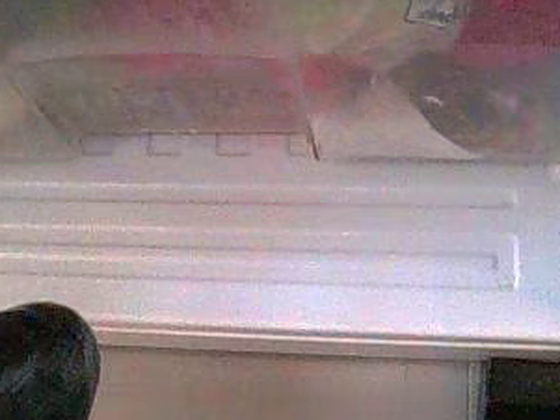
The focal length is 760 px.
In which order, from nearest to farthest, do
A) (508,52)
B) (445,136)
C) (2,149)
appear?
(508,52) → (445,136) → (2,149)

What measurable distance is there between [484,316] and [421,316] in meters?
0.042

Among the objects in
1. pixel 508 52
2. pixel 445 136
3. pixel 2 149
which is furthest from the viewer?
pixel 2 149

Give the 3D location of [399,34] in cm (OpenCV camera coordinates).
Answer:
(6.3, -9.2, 41.3)

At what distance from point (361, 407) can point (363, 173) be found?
18.1cm

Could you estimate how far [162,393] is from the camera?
2.026 feet

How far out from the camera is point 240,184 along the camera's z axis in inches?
21.95

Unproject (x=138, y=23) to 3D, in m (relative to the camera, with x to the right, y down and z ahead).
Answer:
(-0.079, -0.102, 0.433)

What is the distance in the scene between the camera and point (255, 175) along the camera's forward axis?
55.8 centimetres

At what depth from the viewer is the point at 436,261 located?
0.516m

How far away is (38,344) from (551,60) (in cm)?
38.7

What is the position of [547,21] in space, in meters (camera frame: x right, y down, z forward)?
(0.132, -0.092, 0.383)

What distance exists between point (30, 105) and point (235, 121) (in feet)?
0.474

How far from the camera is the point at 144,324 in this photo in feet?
1.782

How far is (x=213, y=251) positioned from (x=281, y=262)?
5.1 centimetres

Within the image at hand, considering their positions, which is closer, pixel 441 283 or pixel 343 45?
pixel 343 45

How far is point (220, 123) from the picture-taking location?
549 mm

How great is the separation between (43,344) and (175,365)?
552 millimetres

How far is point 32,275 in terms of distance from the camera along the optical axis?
1.867 feet

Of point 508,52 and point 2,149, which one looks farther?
point 2,149

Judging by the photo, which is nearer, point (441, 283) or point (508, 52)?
point (508, 52)

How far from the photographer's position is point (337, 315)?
51.6 centimetres

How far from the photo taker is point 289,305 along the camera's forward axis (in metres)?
0.524
